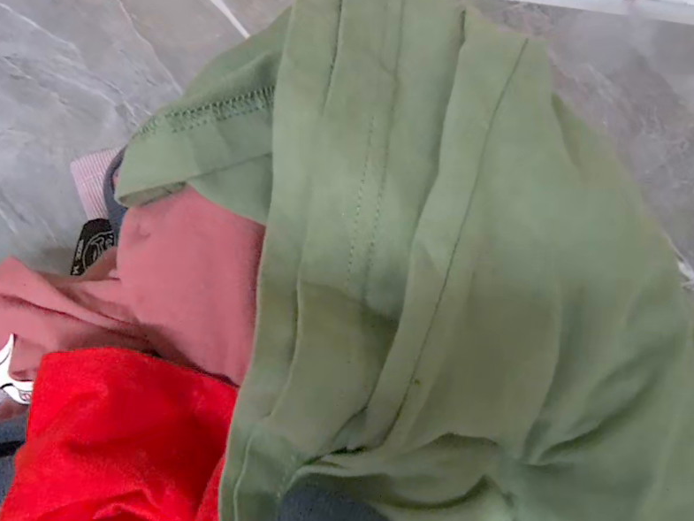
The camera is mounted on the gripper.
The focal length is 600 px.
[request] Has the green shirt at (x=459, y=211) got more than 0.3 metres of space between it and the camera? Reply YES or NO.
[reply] NO
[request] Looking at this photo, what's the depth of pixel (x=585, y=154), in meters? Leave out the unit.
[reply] 0.195
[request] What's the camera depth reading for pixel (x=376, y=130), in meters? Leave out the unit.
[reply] 0.189
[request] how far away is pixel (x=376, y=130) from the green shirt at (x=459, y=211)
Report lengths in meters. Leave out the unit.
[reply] 0.036
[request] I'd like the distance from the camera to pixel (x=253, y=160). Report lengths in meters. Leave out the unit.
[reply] 0.216
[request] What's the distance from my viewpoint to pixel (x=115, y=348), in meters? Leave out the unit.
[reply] 0.223
